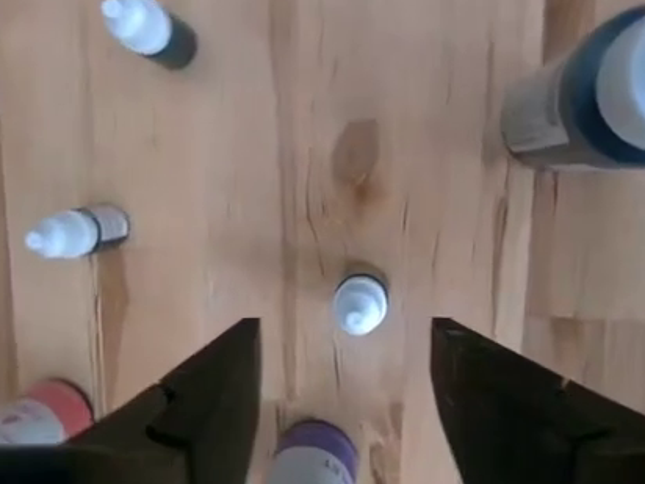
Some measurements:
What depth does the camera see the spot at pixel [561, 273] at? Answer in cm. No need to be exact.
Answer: 19 cm
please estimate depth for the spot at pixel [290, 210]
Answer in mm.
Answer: 202 mm
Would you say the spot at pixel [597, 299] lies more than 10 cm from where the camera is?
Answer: yes
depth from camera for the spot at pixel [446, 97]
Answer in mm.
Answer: 189 mm
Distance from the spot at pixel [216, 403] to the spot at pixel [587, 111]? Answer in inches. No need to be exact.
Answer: 4 in
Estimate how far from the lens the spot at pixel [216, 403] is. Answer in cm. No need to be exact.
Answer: 7 cm
